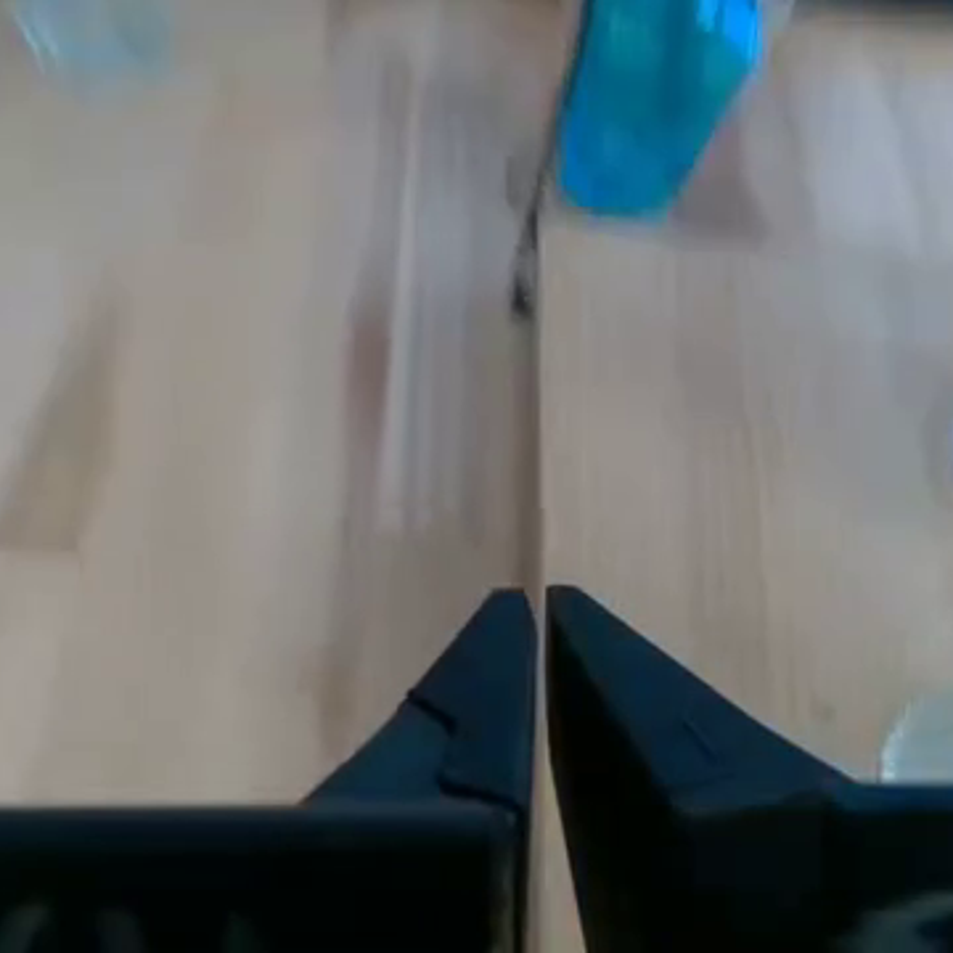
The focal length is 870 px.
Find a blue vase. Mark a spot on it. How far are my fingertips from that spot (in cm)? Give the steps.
Where the fingertips would meet: pixel (540, 626), depth ≈ 10.9 cm
Blue vase: pixel (671, 51), depth ≈ 31.2 cm
Forward = object depth − fingertip depth = 31.2 − 10.9 = 20.3 cm
Right of the fingertips ≈ 6.7 cm
Down from the fingertips ≈ -17.3 cm
Straight-line distance = √(forward² + right² + down²) = √(20.3² + 6.7² + (-17.3)²) = 27.5 cm
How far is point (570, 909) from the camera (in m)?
0.21
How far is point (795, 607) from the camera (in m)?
0.25
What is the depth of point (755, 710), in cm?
23.5
